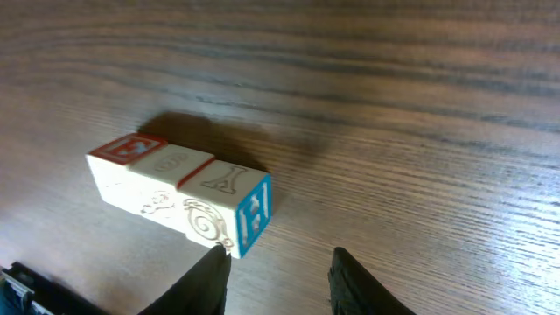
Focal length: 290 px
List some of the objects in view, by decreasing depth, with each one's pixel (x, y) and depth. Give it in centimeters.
white letter block: [108, 164], 13.8 cm
white letter block: [157, 176], 12.8 cm
white letter block: [227, 204], 11.4 cm

